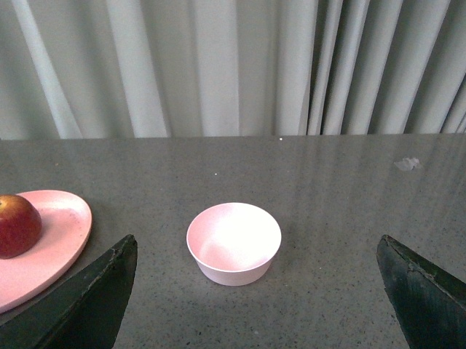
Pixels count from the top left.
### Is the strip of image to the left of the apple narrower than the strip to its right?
yes

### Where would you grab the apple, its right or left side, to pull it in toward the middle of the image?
right

